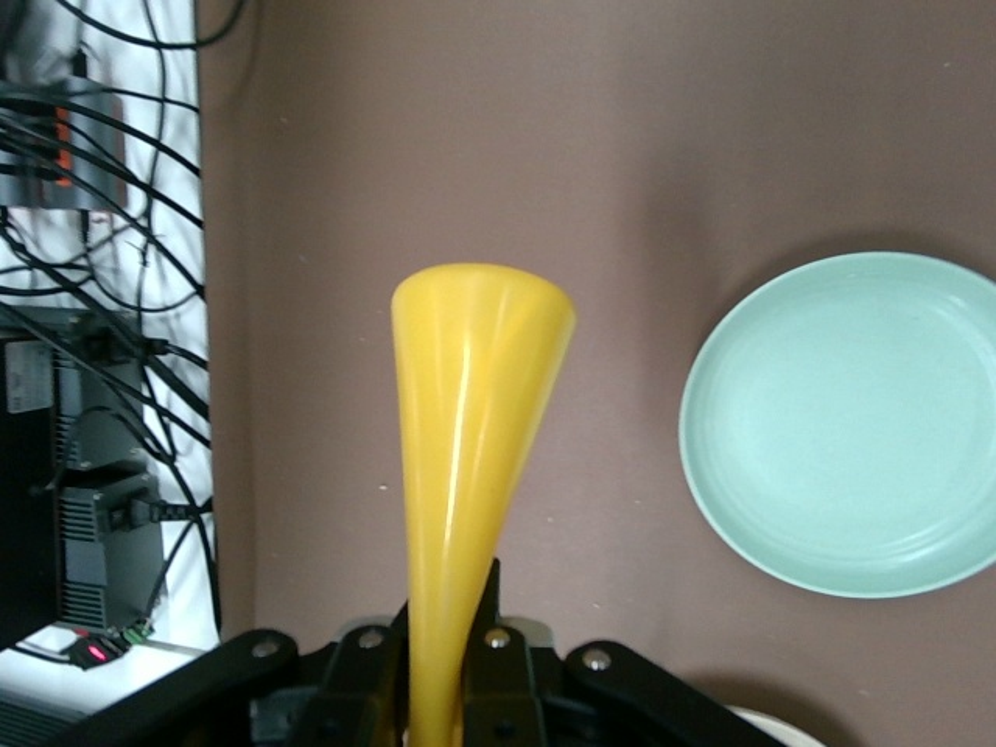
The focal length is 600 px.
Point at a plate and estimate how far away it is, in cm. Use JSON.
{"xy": [838, 427], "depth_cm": 35.8}
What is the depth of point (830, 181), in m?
0.346
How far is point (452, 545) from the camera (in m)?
0.122
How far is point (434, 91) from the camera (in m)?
0.397
